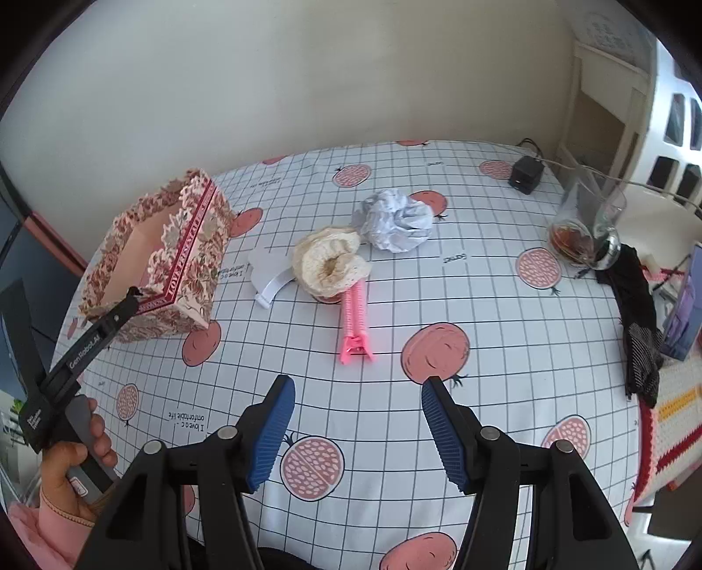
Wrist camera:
more distant: the spot at 522,352 or the spot at 381,291:
the spot at 381,291
Euclidean the pink clip seen at 353,324–the worktop seen at 395,307:
2 inches
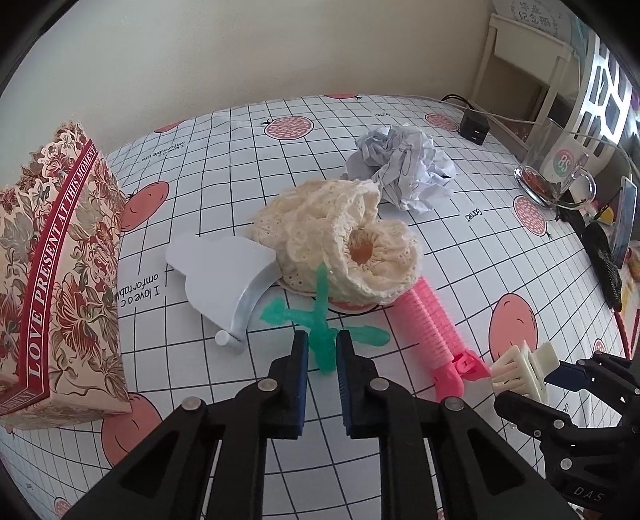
more distant: the spot at 462,166 or the worktop seen at 460,255:
the spot at 462,166
Euclidean the worktop seen at 460,255–the spot at 236,157:
10 inches
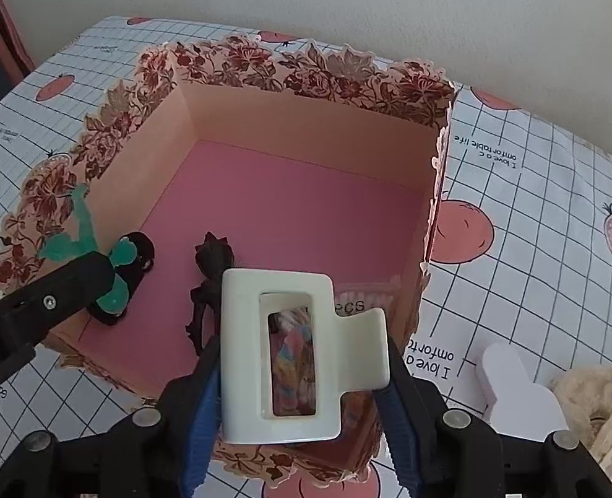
more distant: the cardboard box seen at 290,69 or the checked tablecloth seen at 568,205:
the checked tablecloth
Euclidean the checked tablecloth seen at 568,205–the spot at 43,101:
27 inches
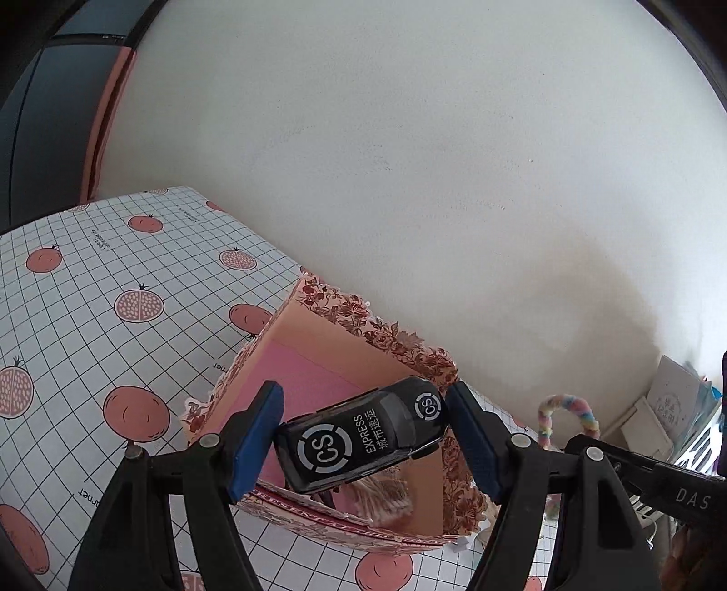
more distant: the black toy car seen at 361,439 or the floral box seen at 318,332:
the floral box
Euclidean the black toy car seen at 361,439–the floral box seen at 318,332:
11 inches
